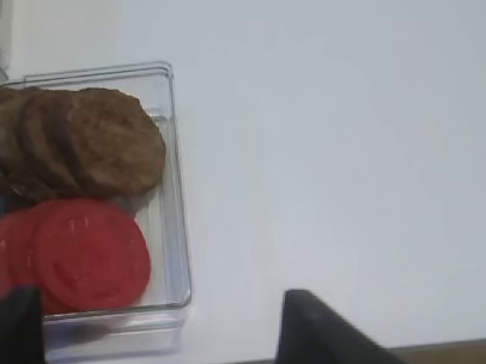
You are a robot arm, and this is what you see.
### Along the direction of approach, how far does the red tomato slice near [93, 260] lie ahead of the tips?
24.2 cm

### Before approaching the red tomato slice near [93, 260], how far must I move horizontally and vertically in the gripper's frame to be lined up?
left 4.3 cm, down 10.4 cm

